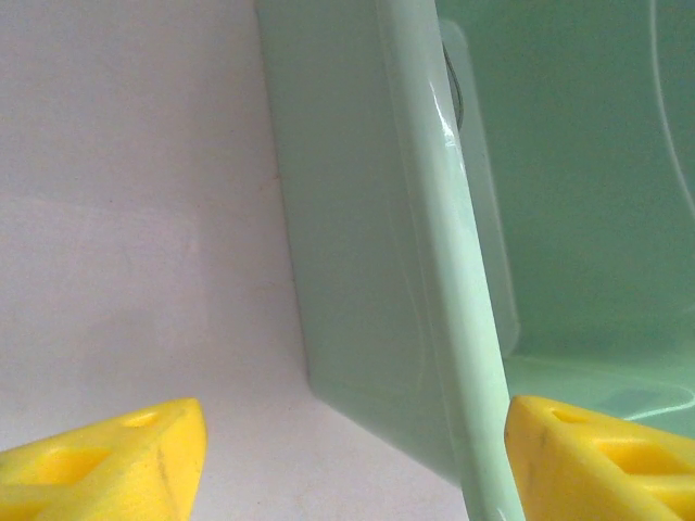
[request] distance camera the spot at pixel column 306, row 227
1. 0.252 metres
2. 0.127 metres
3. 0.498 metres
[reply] 1.
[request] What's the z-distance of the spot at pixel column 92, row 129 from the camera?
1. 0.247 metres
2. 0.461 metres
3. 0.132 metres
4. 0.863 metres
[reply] 1.
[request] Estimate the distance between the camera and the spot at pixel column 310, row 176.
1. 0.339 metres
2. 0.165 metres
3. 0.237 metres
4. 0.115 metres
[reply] 3.
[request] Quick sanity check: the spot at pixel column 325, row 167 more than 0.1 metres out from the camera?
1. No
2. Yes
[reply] 2.
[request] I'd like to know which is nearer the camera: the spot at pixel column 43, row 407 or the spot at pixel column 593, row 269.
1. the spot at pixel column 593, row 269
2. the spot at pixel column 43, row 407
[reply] 2.
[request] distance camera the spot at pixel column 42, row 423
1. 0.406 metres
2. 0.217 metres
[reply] 2.
